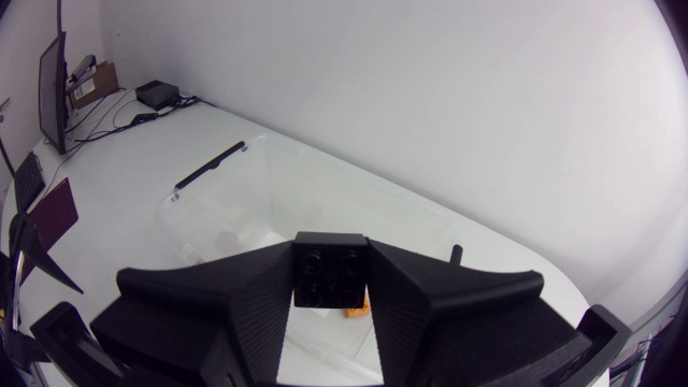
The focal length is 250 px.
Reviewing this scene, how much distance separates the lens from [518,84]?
31.6 cm

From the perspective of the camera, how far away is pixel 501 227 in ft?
1.562

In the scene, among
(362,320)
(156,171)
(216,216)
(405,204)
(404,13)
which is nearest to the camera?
(405,204)

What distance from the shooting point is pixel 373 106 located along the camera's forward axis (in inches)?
19.42

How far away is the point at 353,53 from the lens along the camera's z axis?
44.7 centimetres

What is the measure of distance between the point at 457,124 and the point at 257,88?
51.4 cm

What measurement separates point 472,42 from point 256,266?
17.90 inches

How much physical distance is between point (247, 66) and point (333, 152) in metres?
0.342

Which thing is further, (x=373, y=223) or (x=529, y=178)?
(x=529, y=178)

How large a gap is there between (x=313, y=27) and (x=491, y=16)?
35.9 cm

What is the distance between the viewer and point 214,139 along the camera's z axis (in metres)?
0.597

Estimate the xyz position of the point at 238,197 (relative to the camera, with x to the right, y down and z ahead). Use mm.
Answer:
(-129, 22, 310)

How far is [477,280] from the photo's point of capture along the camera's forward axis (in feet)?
0.152

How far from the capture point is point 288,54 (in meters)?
0.517

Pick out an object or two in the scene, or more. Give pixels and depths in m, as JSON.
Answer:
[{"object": "black brick", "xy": [330, 272], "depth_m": 0.096}]

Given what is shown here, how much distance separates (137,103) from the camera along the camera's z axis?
74.1 cm

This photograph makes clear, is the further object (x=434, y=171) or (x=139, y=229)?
(x=434, y=171)

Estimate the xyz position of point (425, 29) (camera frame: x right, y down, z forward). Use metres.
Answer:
(0.162, -0.271, 0.355)
